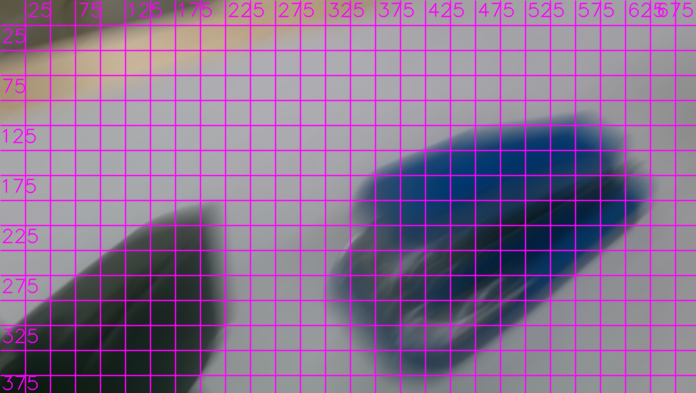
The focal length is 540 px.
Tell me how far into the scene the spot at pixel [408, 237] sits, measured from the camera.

149 millimetres

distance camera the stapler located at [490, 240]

181 millimetres

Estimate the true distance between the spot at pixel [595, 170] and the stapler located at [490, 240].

53 millimetres

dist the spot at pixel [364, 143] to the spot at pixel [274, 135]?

43 millimetres

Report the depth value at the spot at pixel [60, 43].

1334 millimetres

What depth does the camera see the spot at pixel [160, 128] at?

270 millimetres

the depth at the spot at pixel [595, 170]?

196 millimetres

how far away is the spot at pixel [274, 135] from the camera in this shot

265 millimetres

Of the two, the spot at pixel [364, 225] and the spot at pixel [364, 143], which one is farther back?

the spot at pixel [364, 143]

